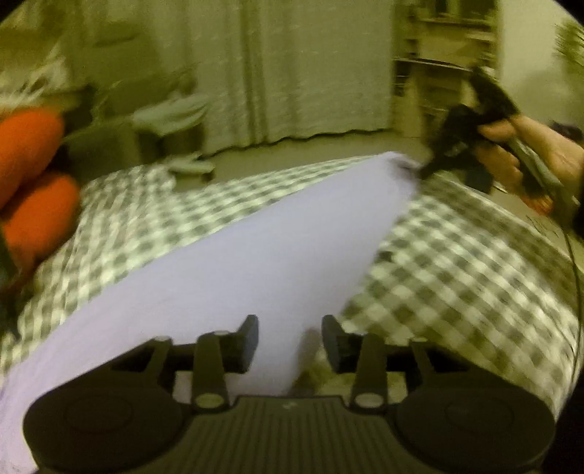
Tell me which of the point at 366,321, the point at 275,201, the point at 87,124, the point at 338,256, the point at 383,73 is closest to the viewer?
the point at 366,321

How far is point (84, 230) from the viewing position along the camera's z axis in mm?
335

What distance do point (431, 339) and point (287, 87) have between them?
1.94m

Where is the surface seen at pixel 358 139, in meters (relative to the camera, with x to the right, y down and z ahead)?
(0.547, -0.936, 1.977)

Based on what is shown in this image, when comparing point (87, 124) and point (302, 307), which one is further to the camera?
point (87, 124)

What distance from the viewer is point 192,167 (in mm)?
1391

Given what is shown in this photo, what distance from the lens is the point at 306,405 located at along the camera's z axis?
5.9 centimetres

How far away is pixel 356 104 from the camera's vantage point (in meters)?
1.88

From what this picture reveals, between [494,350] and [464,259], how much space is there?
0.12 metres

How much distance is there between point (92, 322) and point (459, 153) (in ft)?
1.52

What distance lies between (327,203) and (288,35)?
5.903 feet

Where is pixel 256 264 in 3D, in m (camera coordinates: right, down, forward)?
(-0.030, 0.007, 0.253)

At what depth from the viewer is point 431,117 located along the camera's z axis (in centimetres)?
187.7

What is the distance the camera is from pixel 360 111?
6.353 feet

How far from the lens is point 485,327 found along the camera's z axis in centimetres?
18.6

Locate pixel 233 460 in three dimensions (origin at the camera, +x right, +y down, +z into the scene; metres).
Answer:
(-0.011, 0.039, 0.041)

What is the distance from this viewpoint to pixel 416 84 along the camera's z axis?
1.76 meters

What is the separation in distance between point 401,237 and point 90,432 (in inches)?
12.04

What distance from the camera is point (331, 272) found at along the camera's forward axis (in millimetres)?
245

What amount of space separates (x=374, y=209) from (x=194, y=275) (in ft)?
0.74

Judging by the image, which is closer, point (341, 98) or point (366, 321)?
point (366, 321)

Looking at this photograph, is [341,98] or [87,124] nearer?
[87,124]

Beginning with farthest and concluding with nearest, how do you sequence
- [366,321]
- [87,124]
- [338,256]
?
[87,124] > [338,256] > [366,321]
